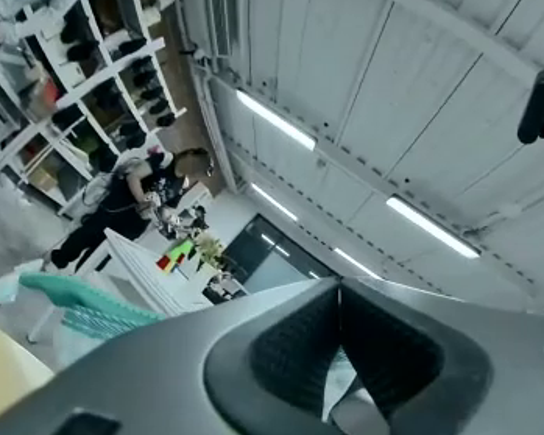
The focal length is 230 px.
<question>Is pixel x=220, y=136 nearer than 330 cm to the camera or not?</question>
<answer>no</answer>
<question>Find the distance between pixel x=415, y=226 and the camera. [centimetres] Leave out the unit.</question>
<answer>299.5</answer>
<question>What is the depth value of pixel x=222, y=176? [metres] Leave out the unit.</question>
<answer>5.847</answer>
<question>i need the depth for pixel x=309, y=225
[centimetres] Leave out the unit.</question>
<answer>547.3</answer>
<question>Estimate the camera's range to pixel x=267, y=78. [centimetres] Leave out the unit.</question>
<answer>274.7</answer>
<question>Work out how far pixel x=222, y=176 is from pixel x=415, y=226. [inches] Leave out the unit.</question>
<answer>176.3</answer>
